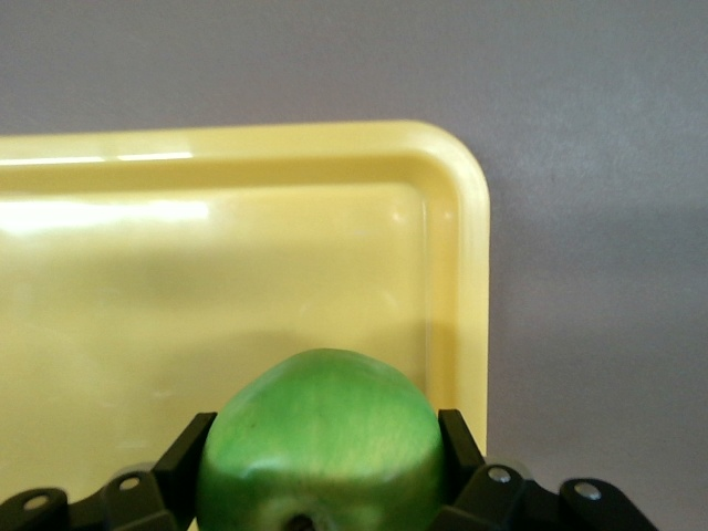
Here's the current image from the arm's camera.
Q1. Under 30 centimeters from the camera, the point at (90, 277)?
A1. Yes.

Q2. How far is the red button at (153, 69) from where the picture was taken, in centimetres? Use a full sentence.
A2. I don't see the red button anywhere in the frame.

Q3. Distance of the point at (409, 146) from the lens, in centimetres? Tell me briefly.
A3. Maybe 17.9 centimeters.

Q4. Do you see an apple anywhere?
A4. Yes.

